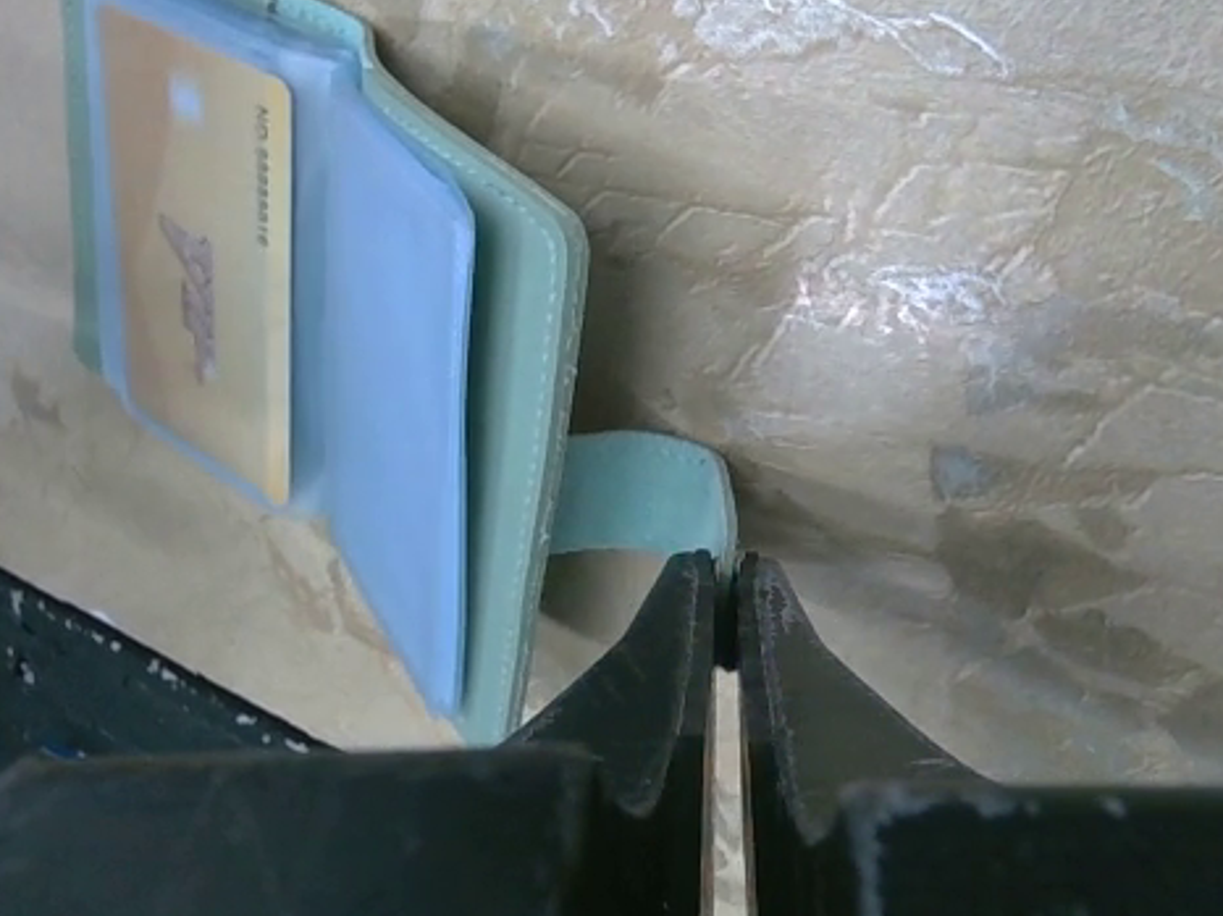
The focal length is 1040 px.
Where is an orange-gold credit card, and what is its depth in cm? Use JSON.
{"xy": [198, 119], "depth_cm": 18.0}
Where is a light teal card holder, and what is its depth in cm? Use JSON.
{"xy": [541, 494], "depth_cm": 14.7}
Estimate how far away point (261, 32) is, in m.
0.170
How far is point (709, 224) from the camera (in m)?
0.154
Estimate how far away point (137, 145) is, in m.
0.192
